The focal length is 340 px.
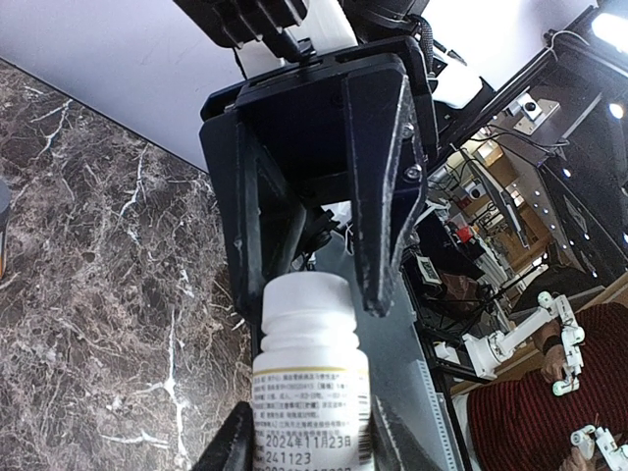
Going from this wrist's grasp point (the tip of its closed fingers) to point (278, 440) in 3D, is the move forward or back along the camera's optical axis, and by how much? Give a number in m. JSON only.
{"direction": "back", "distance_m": 0.022}

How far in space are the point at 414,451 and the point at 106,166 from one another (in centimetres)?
53.1

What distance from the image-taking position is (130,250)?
15.61 inches

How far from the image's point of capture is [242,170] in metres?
0.118

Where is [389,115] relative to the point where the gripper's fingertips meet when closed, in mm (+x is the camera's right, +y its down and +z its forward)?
(24, -93, 9)

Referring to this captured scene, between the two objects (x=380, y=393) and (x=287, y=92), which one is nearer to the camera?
(x=287, y=92)

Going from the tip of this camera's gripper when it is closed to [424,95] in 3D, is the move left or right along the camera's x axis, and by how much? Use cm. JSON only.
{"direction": "right", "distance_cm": 5.0}

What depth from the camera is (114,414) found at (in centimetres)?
25.9

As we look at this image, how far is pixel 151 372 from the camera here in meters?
0.318

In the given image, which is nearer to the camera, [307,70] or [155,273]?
[307,70]

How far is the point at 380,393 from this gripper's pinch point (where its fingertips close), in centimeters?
53.7

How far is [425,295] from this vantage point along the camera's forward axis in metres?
3.127

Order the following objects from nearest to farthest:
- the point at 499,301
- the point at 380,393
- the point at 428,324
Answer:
the point at 380,393
the point at 428,324
the point at 499,301

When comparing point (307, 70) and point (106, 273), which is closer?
point (307, 70)

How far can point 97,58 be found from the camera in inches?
18.94

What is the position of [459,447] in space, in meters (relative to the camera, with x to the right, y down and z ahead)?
(0.356, 0.488, 0.617)

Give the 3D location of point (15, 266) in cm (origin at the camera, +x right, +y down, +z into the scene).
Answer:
(-31.0, 3.1, 26.5)

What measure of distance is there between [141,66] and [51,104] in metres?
0.180

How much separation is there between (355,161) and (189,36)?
0.561 meters

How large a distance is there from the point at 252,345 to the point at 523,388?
2.886ft

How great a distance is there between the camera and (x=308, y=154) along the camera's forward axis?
0.487 ft

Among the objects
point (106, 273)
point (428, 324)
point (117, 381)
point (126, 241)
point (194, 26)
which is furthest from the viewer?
point (428, 324)

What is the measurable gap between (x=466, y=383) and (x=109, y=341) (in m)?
0.939

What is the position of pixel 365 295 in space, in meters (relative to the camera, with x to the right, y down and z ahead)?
(0.016, 0.016, 0.090)

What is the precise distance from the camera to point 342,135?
139 millimetres

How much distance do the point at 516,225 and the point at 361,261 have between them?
0.748 meters

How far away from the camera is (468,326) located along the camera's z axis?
312.5cm
